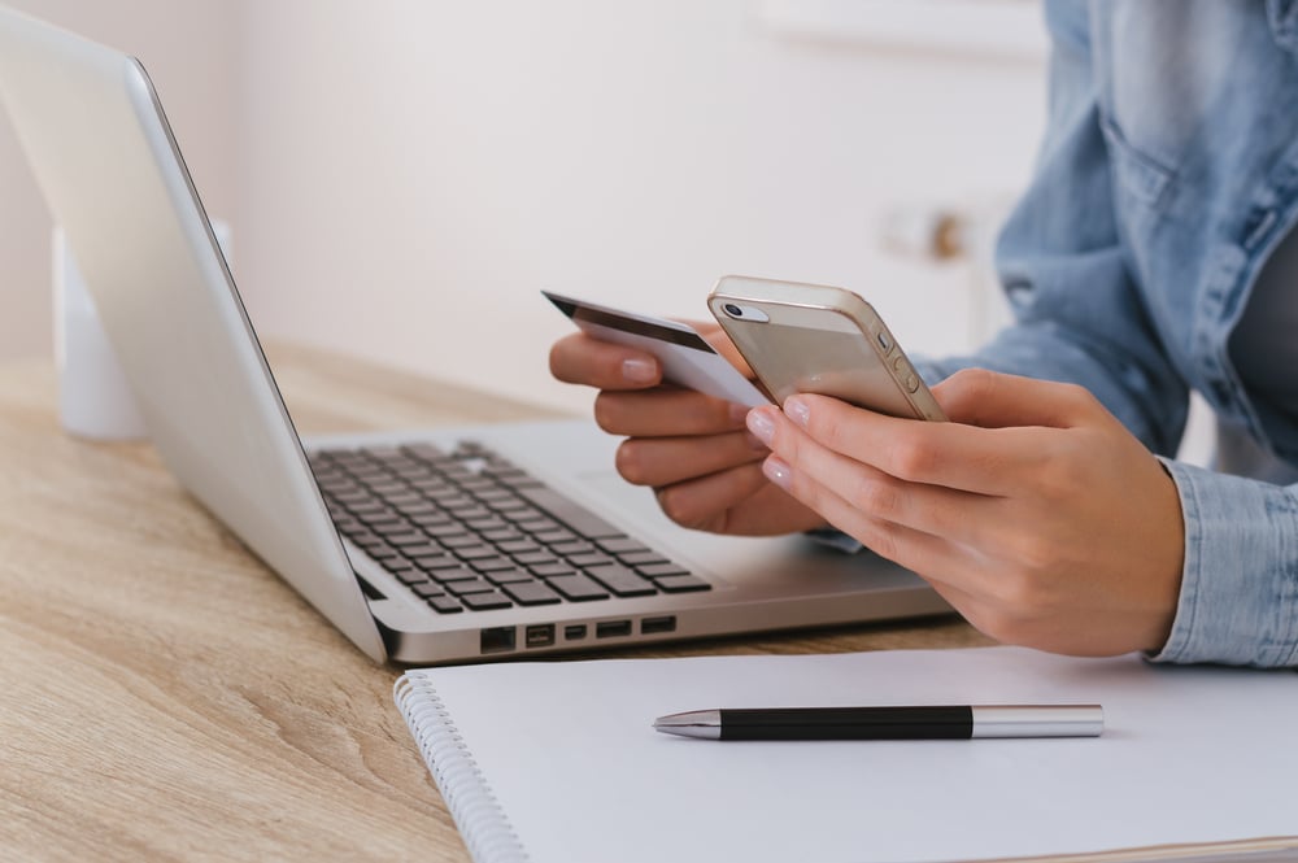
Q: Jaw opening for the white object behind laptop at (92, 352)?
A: Looks like 85 mm.
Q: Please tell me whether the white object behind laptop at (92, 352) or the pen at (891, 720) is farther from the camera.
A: The white object behind laptop is more distant.
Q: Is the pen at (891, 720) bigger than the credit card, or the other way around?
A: The pen, I'd say.
